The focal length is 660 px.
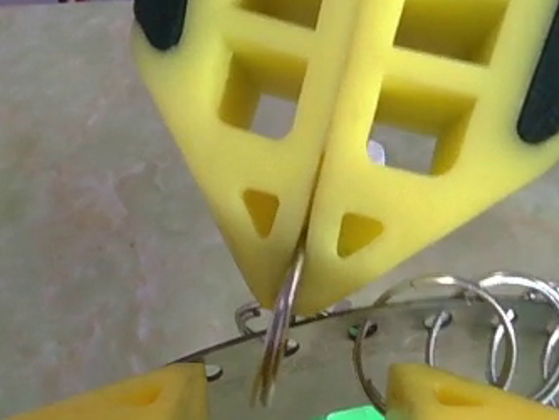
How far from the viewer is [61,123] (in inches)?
19.16

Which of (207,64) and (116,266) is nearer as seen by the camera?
(207,64)

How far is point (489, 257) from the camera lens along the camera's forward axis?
346 mm

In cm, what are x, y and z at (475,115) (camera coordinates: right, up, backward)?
(2.1, 1.0, -7.1)

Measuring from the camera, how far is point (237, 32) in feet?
0.24

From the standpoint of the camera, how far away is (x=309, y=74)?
7.3 cm

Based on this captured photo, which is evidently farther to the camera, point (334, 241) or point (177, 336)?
point (177, 336)

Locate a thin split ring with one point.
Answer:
[282,333]

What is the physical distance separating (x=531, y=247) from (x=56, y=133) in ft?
1.08

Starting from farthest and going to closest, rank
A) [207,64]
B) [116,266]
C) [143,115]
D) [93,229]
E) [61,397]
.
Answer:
[143,115] → [93,229] → [116,266] → [61,397] → [207,64]

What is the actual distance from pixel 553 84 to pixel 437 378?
40 millimetres

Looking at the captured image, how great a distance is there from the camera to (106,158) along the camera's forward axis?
44.8 centimetres

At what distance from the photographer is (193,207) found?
402mm

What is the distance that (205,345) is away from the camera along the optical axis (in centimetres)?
32.6

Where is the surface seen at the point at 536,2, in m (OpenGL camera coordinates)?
(0.026, 0.021, -0.065)

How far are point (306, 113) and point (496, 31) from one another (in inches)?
0.88

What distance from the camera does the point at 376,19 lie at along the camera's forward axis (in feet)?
0.23
